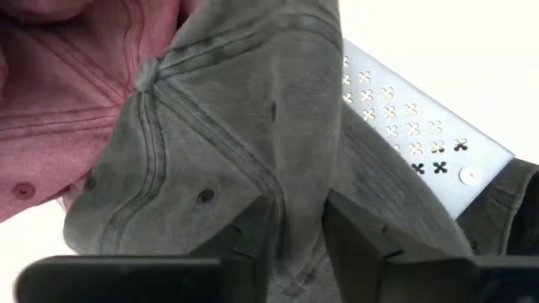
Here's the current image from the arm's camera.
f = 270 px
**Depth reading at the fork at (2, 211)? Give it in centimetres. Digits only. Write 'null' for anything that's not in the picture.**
null

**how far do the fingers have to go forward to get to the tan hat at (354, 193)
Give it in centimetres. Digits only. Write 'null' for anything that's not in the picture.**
null

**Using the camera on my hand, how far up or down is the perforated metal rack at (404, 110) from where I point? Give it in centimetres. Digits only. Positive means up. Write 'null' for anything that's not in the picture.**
+2.4

